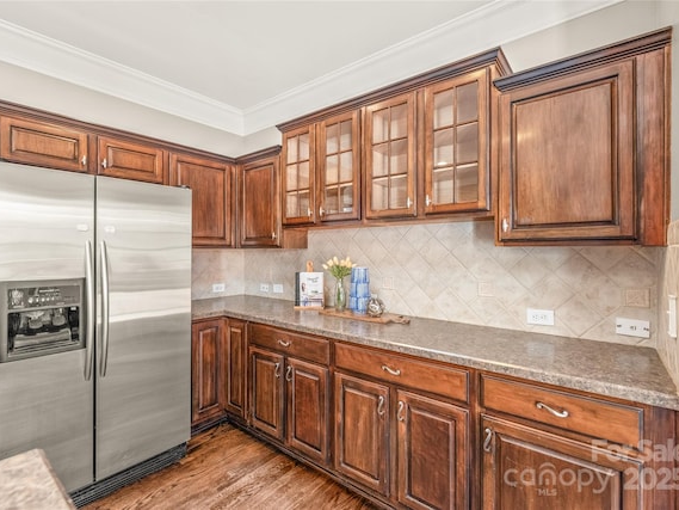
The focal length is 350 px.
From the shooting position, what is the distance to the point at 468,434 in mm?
1616

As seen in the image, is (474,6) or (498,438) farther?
(474,6)

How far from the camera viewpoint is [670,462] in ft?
3.99

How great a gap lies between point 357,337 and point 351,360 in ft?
0.50

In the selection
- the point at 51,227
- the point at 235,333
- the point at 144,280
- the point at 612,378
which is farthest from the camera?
the point at 235,333

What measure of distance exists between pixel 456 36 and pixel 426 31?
20 centimetres

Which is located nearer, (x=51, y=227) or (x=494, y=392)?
(x=494, y=392)

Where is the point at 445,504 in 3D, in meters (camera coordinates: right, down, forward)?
(0.50, 1.18, 1.68)

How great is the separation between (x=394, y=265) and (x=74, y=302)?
2.02 m

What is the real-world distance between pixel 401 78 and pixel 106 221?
221 cm

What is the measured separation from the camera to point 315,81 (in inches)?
120

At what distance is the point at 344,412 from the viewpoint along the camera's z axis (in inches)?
81.8

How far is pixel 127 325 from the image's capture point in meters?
2.13

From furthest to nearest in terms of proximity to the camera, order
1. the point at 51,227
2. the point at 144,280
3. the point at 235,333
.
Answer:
1. the point at 235,333
2. the point at 144,280
3. the point at 51,227

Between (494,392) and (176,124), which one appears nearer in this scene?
(494,392)

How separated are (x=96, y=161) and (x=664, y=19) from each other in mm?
3249

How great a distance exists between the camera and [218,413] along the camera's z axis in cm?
284

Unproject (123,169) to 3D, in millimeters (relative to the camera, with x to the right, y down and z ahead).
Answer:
(-1574, -625, 2547)

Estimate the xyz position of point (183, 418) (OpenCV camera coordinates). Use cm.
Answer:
(-108, 113, 242)

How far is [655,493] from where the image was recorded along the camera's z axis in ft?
4.04

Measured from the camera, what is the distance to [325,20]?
7.37ft

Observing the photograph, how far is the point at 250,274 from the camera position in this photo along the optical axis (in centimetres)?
375

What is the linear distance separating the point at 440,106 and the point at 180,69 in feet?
6.92
